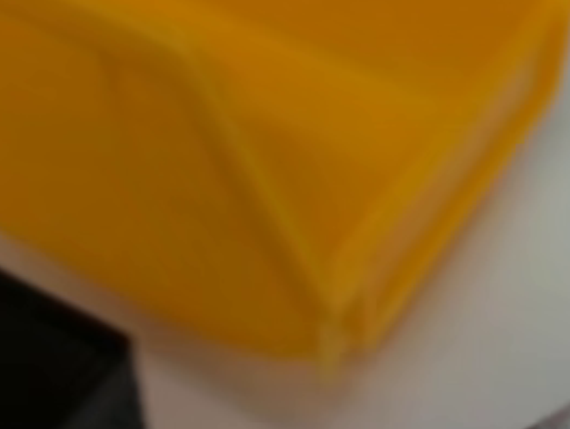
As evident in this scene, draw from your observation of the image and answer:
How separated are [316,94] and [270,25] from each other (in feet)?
0.097

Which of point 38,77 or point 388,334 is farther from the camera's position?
point 388,334

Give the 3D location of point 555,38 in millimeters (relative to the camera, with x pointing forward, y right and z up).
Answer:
(357, 74, 48)

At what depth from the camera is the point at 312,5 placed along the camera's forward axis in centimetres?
40.5

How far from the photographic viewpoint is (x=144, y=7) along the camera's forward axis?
43.9 centimetres

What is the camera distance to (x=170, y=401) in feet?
1.123

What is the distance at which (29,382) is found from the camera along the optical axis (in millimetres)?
249

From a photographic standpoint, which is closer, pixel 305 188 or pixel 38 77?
pixel 38 77

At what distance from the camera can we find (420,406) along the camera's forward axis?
33.9 cm

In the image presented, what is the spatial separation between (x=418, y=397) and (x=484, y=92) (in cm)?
7.9

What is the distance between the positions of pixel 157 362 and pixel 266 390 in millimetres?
30

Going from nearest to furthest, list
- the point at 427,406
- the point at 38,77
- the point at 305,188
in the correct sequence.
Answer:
the point at 38,77, the point at 427,406, the point at 305,188

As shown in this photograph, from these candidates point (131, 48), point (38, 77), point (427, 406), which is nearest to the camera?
point (131, 48)

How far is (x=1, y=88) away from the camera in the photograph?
0.311 m

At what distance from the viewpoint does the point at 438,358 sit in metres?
0.348

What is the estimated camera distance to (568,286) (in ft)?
1.190

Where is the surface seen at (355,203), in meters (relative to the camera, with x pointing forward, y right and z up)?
(0.382, 0.020, 0.003)

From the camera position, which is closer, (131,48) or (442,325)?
(131,48)

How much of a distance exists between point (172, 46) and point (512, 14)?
0.460 feet

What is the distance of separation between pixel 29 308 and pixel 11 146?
0.351 feet

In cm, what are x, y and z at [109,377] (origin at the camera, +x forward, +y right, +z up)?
(21.5, -2.8, -2.6)

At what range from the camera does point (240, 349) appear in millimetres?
351

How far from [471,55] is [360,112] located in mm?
42
